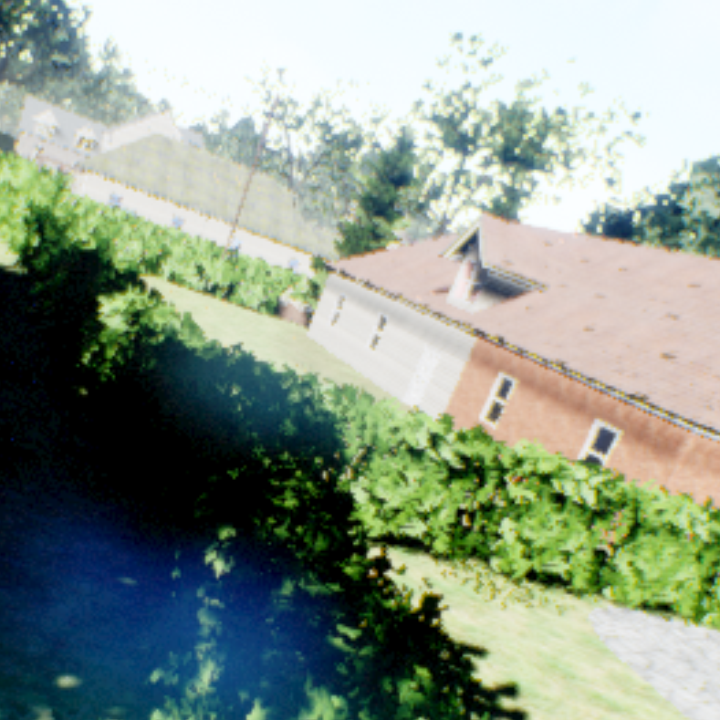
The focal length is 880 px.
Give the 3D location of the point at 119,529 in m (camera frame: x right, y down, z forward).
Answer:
(-3.12, 2.20, 10.77)

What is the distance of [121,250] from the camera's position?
42.5 m

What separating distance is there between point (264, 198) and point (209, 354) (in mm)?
62133

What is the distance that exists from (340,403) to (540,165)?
59777mm

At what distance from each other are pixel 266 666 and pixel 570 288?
27124mm

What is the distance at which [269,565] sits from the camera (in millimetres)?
5837

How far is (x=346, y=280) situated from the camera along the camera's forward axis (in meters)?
41.4

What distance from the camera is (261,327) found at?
131 ft

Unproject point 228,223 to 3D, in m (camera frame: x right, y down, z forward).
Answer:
(-10.68, -10.28, 70.06)

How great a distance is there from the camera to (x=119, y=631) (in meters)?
8.24

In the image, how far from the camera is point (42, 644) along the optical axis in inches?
292

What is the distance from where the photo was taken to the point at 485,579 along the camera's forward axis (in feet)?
49.0

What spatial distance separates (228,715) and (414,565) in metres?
9.15

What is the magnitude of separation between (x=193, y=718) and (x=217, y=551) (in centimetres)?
121

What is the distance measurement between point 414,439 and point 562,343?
44.5 feet

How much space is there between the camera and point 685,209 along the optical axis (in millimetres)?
43315

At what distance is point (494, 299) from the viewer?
3135 cm

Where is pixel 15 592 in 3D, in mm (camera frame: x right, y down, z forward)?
(-3457, 2327, 8139)
